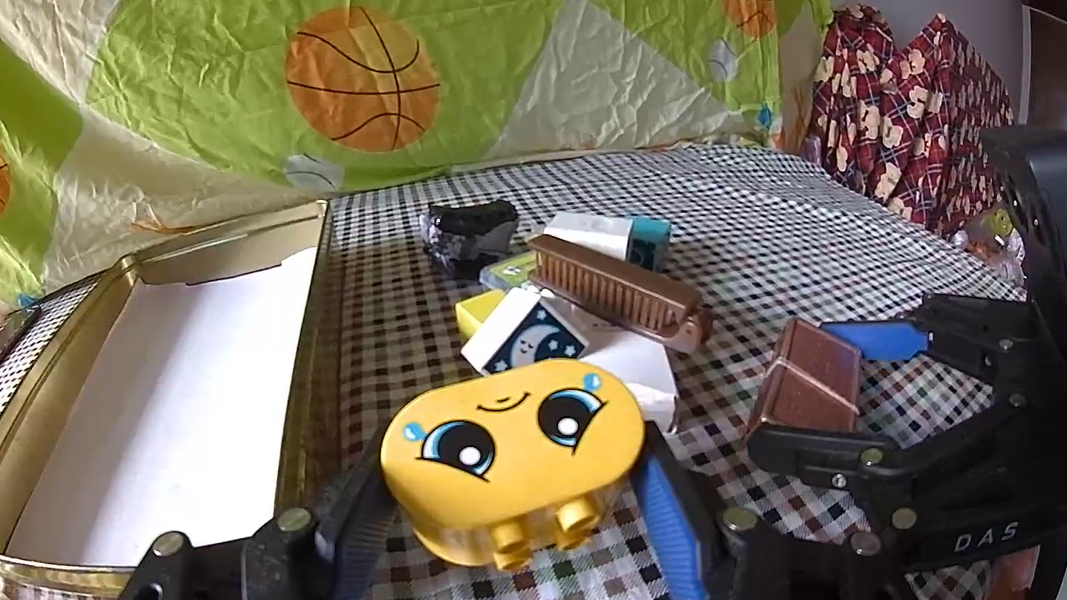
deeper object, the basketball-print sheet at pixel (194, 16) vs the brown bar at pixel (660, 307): basketball-print sheet
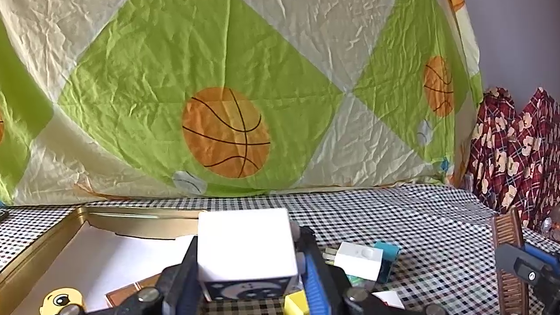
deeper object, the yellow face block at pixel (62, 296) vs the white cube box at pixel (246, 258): yellow face block
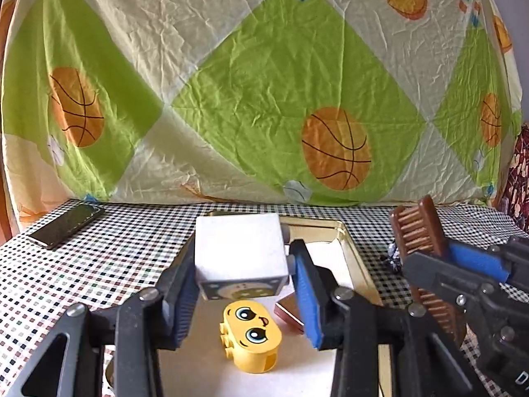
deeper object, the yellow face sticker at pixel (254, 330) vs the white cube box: yellow face sticker
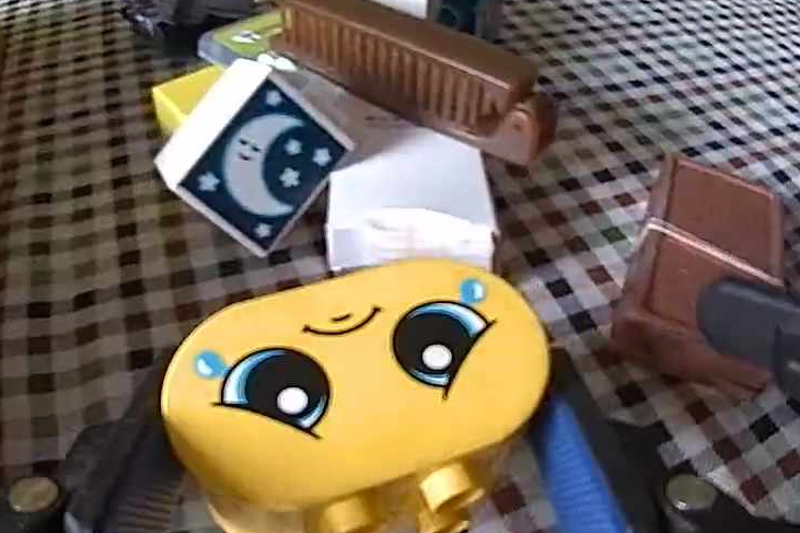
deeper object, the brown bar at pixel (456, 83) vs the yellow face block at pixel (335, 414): brown bar
